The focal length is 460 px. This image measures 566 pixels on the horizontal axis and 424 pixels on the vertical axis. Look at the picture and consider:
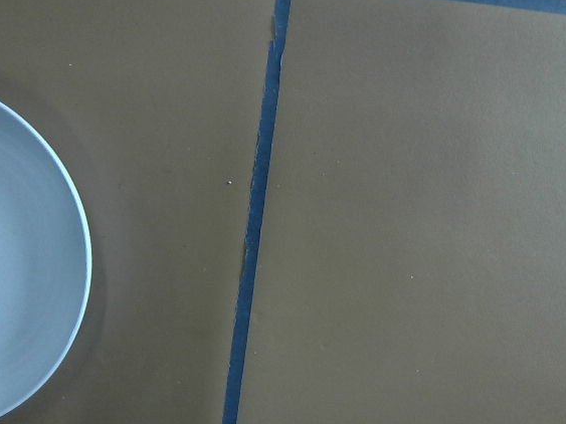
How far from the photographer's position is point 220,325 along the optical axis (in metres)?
0.312

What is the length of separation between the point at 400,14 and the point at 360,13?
0.084 ft

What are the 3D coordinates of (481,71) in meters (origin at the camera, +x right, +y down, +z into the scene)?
(0.127, -0.090, 0.298)

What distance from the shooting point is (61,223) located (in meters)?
0.298

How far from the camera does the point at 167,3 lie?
0.988 ft

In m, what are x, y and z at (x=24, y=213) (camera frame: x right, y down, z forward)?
(-0.168, 0.001, 0.304)

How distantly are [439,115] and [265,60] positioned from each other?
0.387 feet

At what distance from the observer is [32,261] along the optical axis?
0.306 metres

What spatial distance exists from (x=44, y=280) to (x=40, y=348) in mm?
43

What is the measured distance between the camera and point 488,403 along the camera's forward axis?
1.014 ft

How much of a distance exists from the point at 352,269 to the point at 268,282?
56 millimetres

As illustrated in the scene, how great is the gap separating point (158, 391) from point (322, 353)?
0.374ft

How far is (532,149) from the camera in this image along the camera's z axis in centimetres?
30.0

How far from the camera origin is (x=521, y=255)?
0.304m

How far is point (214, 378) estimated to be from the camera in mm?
313

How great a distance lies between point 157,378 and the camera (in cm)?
31.4

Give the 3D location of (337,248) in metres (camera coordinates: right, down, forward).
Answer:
(0.036, 0.024, 0.307)

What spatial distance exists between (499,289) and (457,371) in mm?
61
